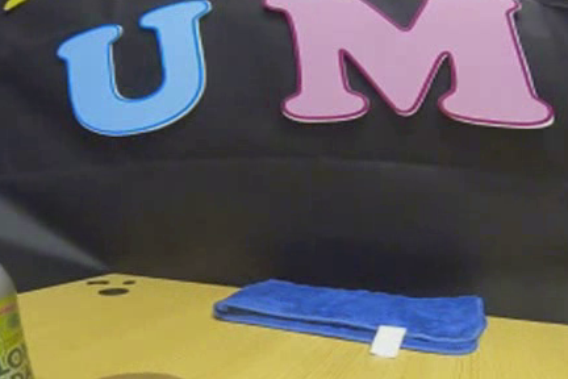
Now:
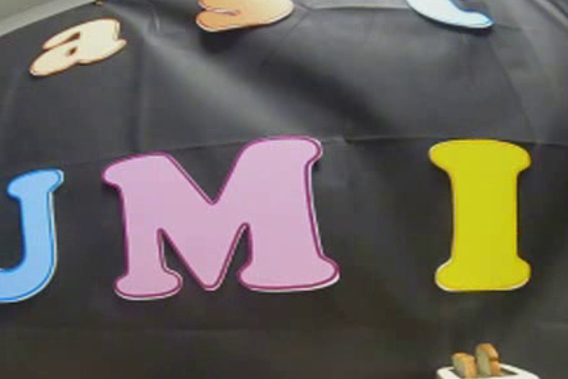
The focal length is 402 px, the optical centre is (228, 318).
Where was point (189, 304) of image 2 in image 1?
[376, 131]
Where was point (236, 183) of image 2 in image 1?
[429, 16]
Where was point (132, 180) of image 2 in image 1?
[302, 5]
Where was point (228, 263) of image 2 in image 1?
[426, 90]
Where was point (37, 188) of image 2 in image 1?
[178, 17]
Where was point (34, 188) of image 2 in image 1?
[175, 18]
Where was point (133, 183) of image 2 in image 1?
[304, 7]
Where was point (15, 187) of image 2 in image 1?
[149, 19]
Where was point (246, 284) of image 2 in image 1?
[448, 113]
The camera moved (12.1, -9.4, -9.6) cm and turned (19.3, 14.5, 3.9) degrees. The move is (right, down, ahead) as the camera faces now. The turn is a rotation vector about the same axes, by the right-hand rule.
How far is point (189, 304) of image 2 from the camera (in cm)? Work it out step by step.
Same point in image 1: (376, 131)
Lens distortion: too large to triangulate
Depth by eye ≈ 64.1 cm
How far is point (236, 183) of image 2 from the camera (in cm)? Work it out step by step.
Same point in image 1: (429, 16)
Lens distortion: too large to triangulate
Depth by eye ≈ 57.7 cm
